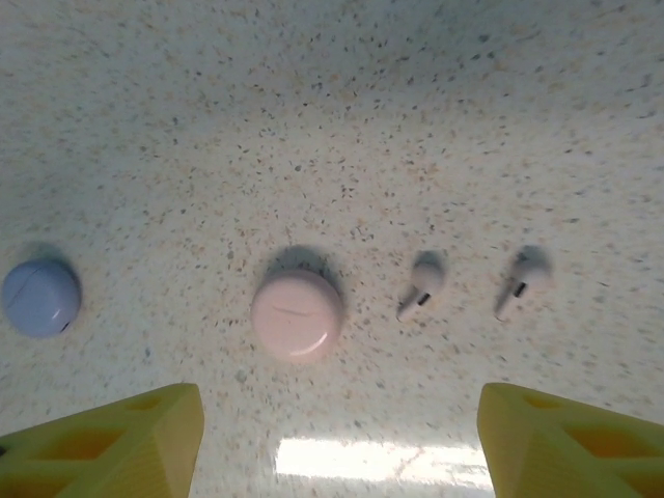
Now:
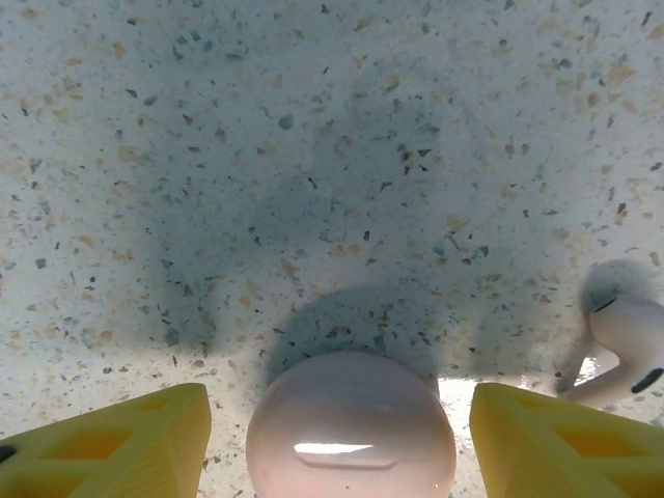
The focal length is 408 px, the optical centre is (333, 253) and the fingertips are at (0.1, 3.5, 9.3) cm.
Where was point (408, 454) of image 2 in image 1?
[316, 310]
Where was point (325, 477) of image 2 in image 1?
[281, 315]
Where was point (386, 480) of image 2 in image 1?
[306, 321]
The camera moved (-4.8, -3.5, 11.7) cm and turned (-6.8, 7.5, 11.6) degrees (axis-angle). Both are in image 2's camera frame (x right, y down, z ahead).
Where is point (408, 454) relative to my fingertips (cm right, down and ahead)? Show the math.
In image 1: (316, 310)
Lens distortion: small
Without the rotation = (316, 310) rotated by (6.8, -7.5, -11.6) degrees = (270, 270)
Parallax in y = 270 - 454 = -184 px
Pixels from centre = 270 - 253 = 17 px
Depth = (focal length * move down - pixels from centre * move ahead) / parallax = (408 * (-3.5) - 17 * 11.7) / (-184) = (-1428 - 198.9) / (-184) = -1626.9 / (-184) = 8.8 cm
Right of the camera = (x - centre x) * depth / focal length = (408 - 333) * 8.8 / 408 = 1.6 cm
Down from the camera = (y - centre y) * depth / focal length = (454 - 253) * 8.8 / 408 = 4.3 cm
From the fingertips = (right, down, depth) - fingertips = (1.6, 4.3, 8.8) - (0.1, 3.5, 9.3) = (1.5, 0.8, -0.5) cm
Between the fingers? yes
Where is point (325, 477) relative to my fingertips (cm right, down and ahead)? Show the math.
In image 1: (281, 315)
Lens distortion: small
Without the rotation = (281, 315) rotated by (6.8, -7.5, -11.6) degrees = (236, 282)
Parallax in y = 282 - 477 = -195 px
Pixels from centre = 282 - 253 = 29 px
Depth = (focal length * move down - pixels from centre * move ahead) / parallax = (408 * (-3.5) - 29 * 11.7) / (-195) = (-1428 - 339.3) / (-195) = -1767.3 / (-195) = 9.1 cm
Right of the camera = (x - centre x) * depth / focal length = (325 - 333) * 9.1 / 408 = -0.2 cm
Down from the camera = (y - centre y) * depth / focal length = (477 - 253) * 9.1 / 408 = 5.0 cm
From the fingertips = (right, down, depth) - fingertips = (-0.2, 5.0, 9.1) - (0.1, 3.5, 9.3) = (-0.3, 1.5, -0.2) cm
Between the fingers? maybe
